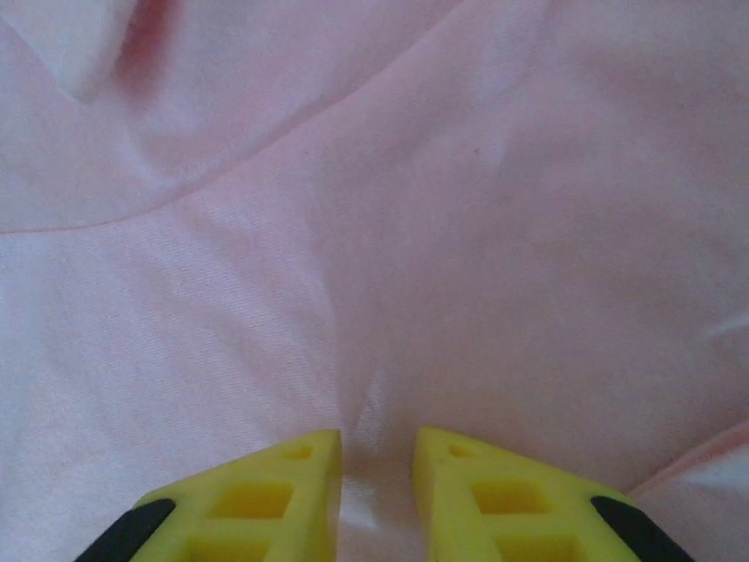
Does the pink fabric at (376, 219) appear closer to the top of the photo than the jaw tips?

yes

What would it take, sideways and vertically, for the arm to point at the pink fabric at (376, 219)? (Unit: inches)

left by 0.0 inches / up by 1.7 inches

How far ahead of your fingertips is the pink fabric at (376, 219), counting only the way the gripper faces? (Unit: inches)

0.7 inches

